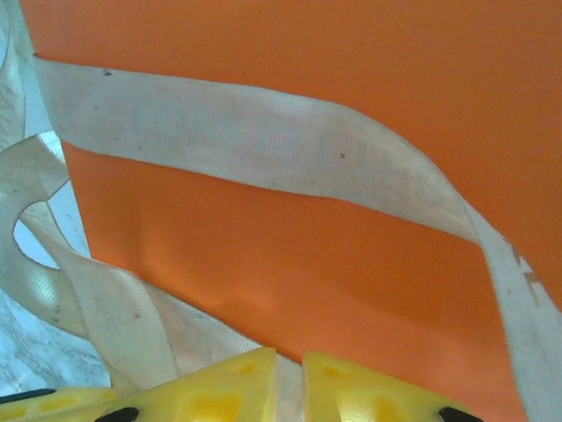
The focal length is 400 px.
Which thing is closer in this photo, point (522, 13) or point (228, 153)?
point (522, 13)

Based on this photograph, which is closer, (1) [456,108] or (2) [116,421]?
(2) [116,421]

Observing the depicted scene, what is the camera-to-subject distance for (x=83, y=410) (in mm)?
107

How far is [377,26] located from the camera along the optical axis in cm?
8.8

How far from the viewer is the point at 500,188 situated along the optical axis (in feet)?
0.290

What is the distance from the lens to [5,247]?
0.141 metres

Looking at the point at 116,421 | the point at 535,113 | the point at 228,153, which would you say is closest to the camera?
the point at 116,421

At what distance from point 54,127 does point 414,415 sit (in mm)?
130

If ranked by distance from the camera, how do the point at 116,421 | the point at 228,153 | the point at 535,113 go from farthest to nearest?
1. the point at 228,153
2. the point at 535,113
3. the point at 116,421

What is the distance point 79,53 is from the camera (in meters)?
0.117

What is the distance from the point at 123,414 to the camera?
6.2 cm

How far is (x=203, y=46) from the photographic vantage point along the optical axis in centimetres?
10.4

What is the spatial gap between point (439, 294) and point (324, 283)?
0.031m

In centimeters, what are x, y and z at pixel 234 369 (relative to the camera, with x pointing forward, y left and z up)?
(7.9, 0.9, -3.2)

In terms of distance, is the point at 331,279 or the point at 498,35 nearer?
the point at 498,35

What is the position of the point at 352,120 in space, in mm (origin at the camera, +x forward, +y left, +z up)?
(97, -17, 22)

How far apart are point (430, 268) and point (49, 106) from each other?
12.4 cm

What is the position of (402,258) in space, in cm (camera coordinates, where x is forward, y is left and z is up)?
(10.4, -3.2, -1.3)

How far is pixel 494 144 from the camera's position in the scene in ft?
0.283

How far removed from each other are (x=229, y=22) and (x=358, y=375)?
0.284ft

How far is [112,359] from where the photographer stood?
12.1 centimetres

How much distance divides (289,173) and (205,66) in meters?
0.036

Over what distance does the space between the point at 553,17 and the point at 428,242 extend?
0.054m
